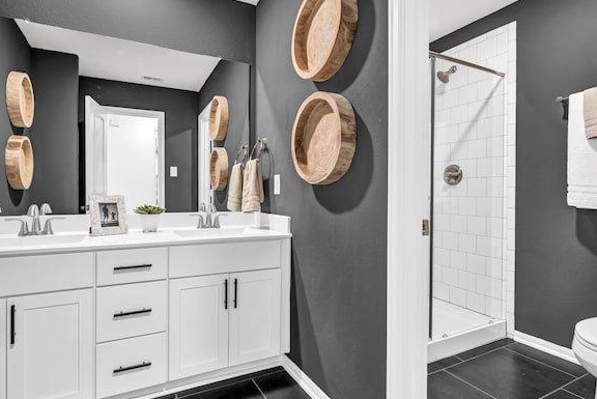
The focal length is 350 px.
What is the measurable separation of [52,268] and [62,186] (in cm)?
68

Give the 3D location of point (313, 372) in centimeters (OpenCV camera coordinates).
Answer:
(8, 92, 188)

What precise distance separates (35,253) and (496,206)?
2.99 m

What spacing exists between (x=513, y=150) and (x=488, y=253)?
32.1 inches

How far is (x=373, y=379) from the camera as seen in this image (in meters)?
1.46

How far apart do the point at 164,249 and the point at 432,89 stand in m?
2.16

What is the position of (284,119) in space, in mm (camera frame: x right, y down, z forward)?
(-88, -495, 2164)

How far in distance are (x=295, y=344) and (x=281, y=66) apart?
5.55ft

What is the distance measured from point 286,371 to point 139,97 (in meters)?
1.93

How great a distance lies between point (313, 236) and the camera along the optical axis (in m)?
1.91

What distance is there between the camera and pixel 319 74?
1.70 m

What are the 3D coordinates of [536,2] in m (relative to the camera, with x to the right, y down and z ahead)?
(1.69, -1.40, 2.53)

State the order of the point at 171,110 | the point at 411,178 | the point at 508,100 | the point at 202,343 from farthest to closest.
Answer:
1. the point at 508,100
2. the point at 171,110
3. the point at 202,343
4. the point at 411,178

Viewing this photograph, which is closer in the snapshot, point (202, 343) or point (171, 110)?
point (202, 343)

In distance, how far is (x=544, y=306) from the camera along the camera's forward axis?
2498 millimetres

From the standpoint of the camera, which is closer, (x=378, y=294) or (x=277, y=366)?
(x=378, y=294)

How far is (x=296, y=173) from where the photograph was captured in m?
2.04

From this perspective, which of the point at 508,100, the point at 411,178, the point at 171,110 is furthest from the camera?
the point at 508,100

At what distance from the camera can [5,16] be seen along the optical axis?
1.84 m

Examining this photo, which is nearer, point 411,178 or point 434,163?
point 411,178

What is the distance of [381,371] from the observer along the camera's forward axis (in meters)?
1.41

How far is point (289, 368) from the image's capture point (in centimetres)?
208

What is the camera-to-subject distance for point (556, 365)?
2.27 meters
